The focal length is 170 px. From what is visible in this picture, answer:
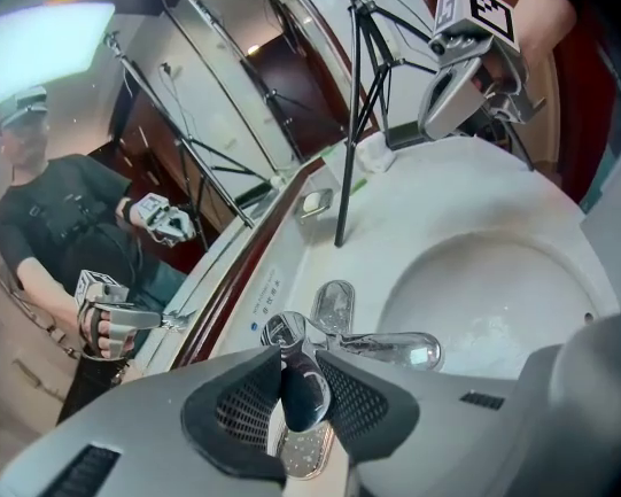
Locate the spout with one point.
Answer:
(396,349)

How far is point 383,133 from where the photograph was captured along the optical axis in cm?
54.6

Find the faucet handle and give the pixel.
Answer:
(302, 393)

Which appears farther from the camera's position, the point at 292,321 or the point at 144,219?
the point at 144,219

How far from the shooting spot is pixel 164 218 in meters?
0.400

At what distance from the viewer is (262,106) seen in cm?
62.0

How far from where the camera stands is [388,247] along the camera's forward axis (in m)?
0.299

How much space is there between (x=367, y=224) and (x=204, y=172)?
51.0 cm

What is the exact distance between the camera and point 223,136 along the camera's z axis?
2.231 ft

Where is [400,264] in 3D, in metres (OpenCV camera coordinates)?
(0.144, 0.025, 0.264)

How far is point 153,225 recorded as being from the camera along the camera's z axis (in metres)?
0.378

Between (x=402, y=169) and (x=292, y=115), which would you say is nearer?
(x=402, y=169)

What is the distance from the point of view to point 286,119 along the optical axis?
0.632 meters

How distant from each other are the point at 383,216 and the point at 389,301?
0.206 meters

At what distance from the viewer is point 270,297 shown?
10.35 inches

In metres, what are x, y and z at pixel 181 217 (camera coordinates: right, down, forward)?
(-0.368, -0.094, 0.423)

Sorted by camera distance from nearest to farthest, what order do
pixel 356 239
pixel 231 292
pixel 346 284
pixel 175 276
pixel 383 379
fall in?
pixel 383 379 < pixel 231 292 < pixel 346 284 < pixel 356 239 < pixel 175 276

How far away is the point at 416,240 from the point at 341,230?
13.9 centimetres

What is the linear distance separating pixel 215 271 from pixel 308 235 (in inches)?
15.00
